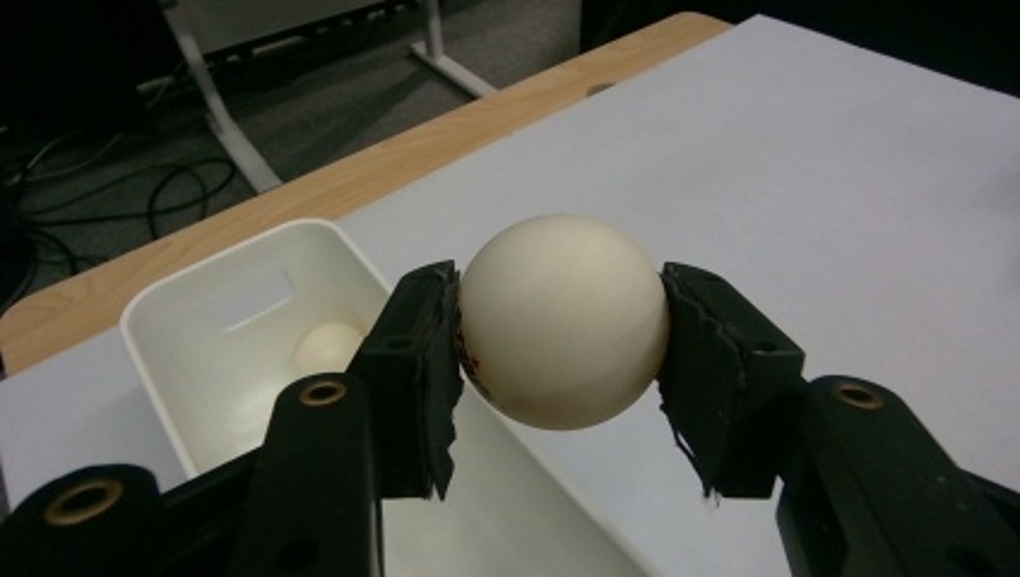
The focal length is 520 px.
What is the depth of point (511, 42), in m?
1.952
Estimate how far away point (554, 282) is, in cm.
9.1
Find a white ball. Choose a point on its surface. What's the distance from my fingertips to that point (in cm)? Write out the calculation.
Where the fingertips would meet: at (557, 319), depth ≈ 11.2 cm
White ball: at (564, 313), depth ≈ 8.9 cm
Ahead = object depth − fingertip depth = 8.9 − 11.2 = -2.3 cm
Right of the fingertips ≈ -0.1 cm
Down from the fingertips ≈ -0.2 cm
Total distance = √(ahead² + right² + down²) = √((-2.3)² + (-0.1)² + (-0.2)²) = 2.3 cm
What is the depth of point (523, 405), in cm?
9.3
